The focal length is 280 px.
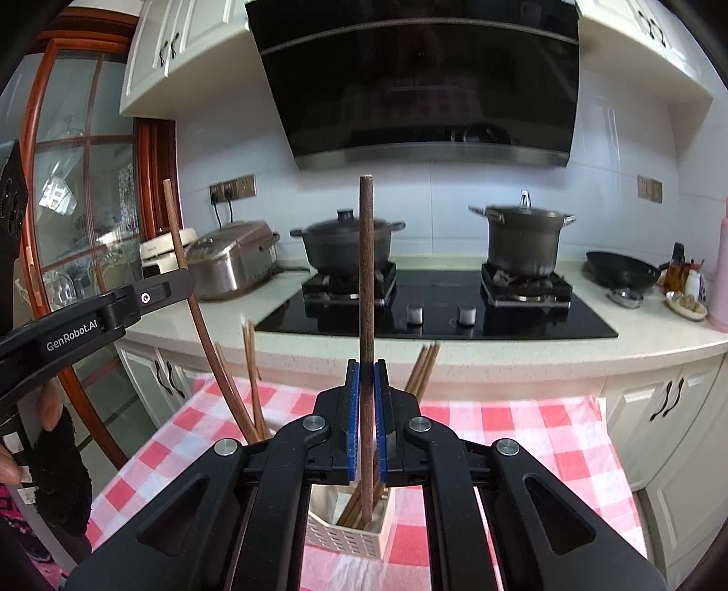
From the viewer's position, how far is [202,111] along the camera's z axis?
91.7cm

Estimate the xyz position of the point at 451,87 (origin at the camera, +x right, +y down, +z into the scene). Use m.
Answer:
(0.234, -0.581, 0.577)

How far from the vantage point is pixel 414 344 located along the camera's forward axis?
490 millimetres

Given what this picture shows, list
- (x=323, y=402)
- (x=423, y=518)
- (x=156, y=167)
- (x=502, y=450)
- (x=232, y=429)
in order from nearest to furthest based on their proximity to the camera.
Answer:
(x=502, y=450) → (x=323, y=402) → (x=423, y=518) → (x=232, y=429) → (x=156, y=167)

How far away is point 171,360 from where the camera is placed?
0.650 metres

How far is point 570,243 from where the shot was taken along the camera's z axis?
824mm

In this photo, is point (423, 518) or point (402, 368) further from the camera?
point (402, 368)

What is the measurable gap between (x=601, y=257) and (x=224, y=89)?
164.0 centimetres

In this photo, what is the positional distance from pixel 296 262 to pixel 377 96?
2.244ft

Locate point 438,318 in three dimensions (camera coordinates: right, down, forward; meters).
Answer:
(0.150, 0.038, 0.569)

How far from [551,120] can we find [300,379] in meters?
0.961

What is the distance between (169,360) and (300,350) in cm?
48.0

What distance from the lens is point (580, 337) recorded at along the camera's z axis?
42.9 centimetres

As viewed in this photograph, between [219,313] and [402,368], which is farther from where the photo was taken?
[219,313]

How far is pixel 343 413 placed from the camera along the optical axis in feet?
0.279

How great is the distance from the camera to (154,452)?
34.6 cm

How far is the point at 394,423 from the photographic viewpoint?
0.078 m

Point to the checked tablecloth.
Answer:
(523,437)
